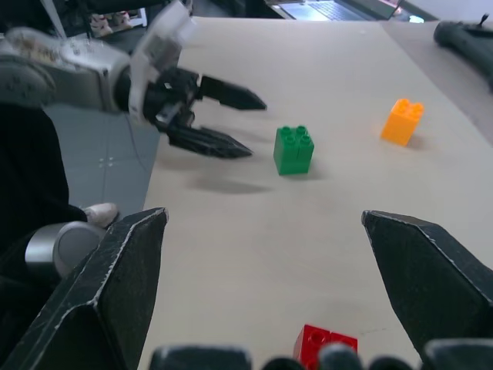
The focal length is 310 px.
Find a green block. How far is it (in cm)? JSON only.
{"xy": [293, 148], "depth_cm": 28.5}
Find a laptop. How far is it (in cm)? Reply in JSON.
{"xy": [347, 15], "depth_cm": 108.8}
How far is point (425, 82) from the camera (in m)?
0.46
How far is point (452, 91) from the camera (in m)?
0.44
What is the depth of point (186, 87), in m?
0.29
